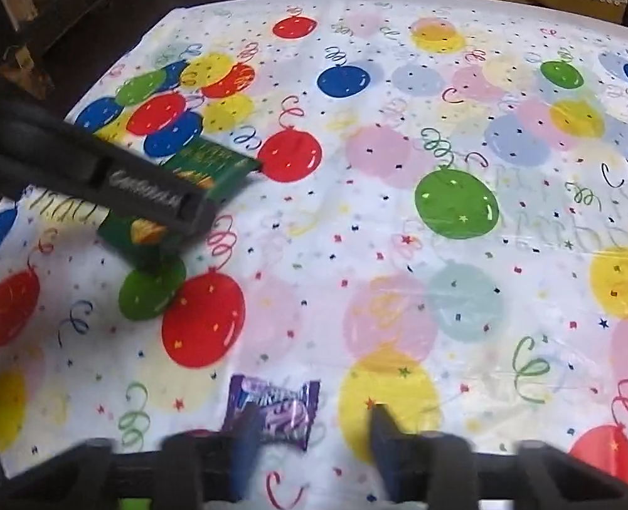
Q1. How far is the spot at x=608, y=317 to the spot at x=266, y=205?
(1) 8.6 centimeters
(2) 18.6 centimeters
(3) 1.8 centimeters
(4) 3.9 centimeters
A1. 2

Q2. what is distance between the spot at x=382, y=180 and the spot at x=606, y=136
(1) 17.1 centimeters
(2) 25.8 centimeters
A2. 1

Q3. Estimate the true distance between the spot at x=104, y=51 and the spot at x=330, y=326.
(1) 242.8 centimeters
(2) 364.4 centimeters
(3) 161.8 centimeters
(4) 546.7 centimeters
A3. 1

Q4. What's the depth of the spot at x=606, y=136 in this frame?
(1) 27.3 centimeters
(2) 14.5 centimeters
A4. 1

Q5. depth of the spot at x=266, y=205
(1) 25.3 centimeters
(2) 77.7 centimeters
(3) 136.2 centimeters
(4) 44.4 centimeters
A5. 1

Q6. i need the depth for the spot at x=362, y=501
(1) 9.5 centimeters
(2) 5.7 centimeters
(3) 15.7 centimeters
(4) 25.9 centimeters
A6. 3

Q7. How far into the scene is the spot at x=382, y=180, counting from the camera?
(1) 25.7 centimeters
(2) 53.1 centimeters
A7. 1

